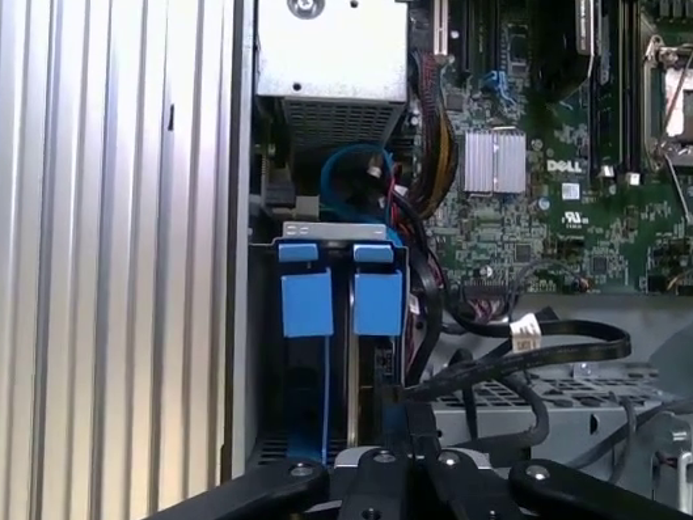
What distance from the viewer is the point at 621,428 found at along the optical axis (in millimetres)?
265

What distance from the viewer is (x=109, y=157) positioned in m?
0.37

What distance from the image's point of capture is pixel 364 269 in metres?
0.22

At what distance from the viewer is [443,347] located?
0.37 m

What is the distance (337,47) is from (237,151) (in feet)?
0.20

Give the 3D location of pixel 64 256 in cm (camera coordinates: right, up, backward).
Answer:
(-19.4, 0.3, -36.2)

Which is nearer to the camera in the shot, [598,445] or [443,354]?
[598,445]

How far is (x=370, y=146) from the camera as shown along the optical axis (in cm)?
27.3

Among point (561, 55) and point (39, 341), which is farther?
point (39, 341)

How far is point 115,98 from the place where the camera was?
1.212 feet

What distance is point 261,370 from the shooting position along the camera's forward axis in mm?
294

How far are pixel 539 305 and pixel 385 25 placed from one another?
23.8 centimetres

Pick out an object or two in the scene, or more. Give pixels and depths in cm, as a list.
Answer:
- motherboard [533,195]: 36.3 cm
- disk [307,307]: 21.8 cm

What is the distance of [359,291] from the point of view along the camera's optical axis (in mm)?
219

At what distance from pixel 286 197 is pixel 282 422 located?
0.509 ft

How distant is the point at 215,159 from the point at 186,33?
9.4 centimetres

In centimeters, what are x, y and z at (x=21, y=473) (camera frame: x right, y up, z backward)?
(-22.1, -14.6, -35.5)

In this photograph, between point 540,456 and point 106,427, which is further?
point 106,427
